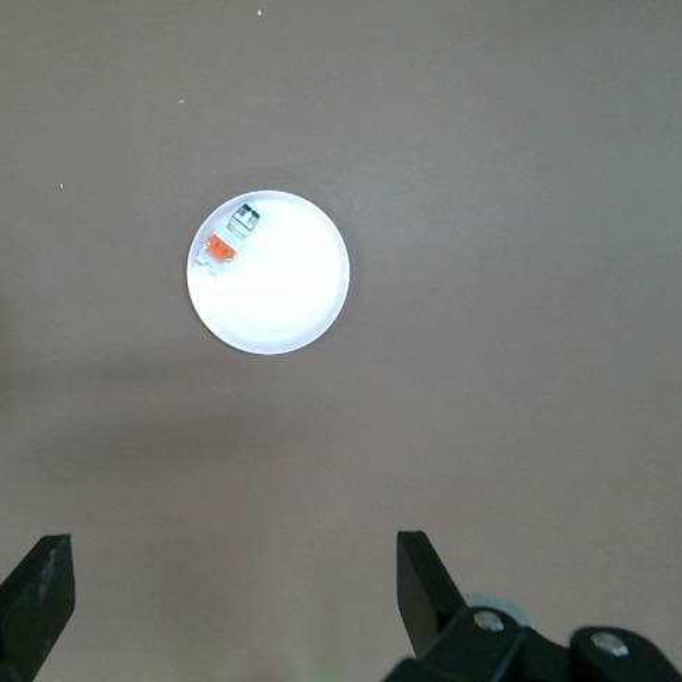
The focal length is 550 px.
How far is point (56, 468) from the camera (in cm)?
67.0
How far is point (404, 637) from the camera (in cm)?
69.7
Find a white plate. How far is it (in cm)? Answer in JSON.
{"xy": [279, 294], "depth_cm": 64.0}
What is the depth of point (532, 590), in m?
0.69
